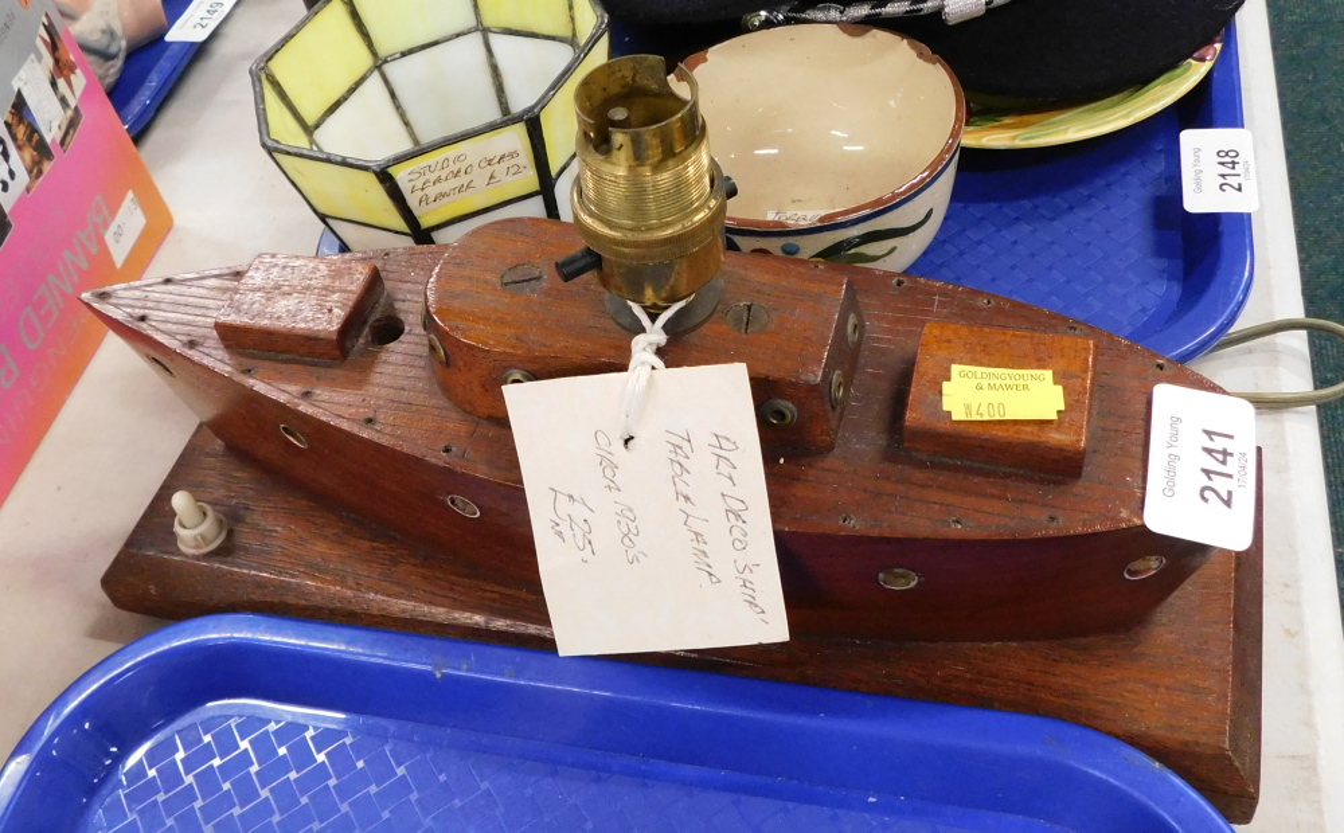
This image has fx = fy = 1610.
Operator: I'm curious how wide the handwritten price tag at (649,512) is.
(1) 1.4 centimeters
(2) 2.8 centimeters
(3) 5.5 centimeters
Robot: (3) 5.5 centimeters
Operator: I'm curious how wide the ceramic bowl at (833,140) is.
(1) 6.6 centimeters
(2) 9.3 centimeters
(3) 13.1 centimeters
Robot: (2) 9.3 centimeters
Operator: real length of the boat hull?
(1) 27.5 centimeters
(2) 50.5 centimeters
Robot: (1) 27.5 centimeters
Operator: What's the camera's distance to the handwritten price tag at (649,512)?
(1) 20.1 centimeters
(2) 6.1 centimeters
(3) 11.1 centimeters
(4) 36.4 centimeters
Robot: (4) 36.4 centimeters
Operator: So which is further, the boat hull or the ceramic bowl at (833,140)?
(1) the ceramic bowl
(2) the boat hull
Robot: (1) the ceramic bowl
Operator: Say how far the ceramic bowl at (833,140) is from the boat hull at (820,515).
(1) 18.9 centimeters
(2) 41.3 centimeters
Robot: (1) 18.9 centimeters
